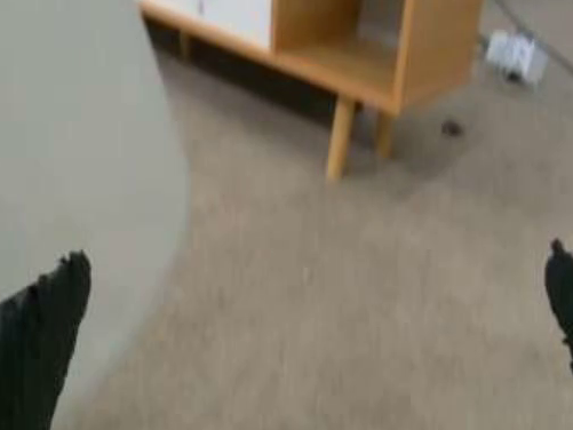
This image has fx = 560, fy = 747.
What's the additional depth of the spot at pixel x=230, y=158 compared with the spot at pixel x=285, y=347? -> 0.53 m
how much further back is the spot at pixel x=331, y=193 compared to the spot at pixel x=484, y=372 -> 0.43 m
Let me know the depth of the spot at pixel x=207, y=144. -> 1.41 m
